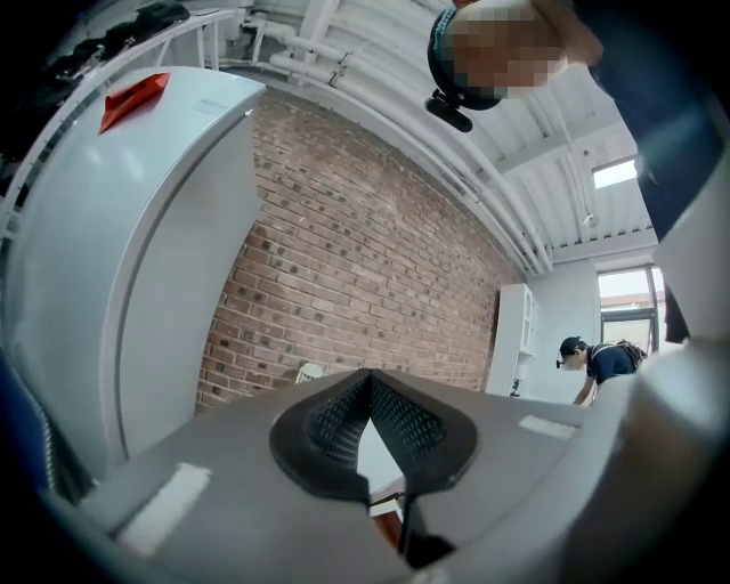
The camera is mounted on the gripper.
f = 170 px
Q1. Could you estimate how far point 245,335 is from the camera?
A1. 24.5 in

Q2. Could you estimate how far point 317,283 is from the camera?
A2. 30.6 in

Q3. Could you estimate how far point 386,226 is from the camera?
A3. 38.3 in

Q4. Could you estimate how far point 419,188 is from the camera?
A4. 45.0 in

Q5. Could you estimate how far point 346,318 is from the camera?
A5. 32.5 in

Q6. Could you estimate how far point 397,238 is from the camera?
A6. 39.5 in

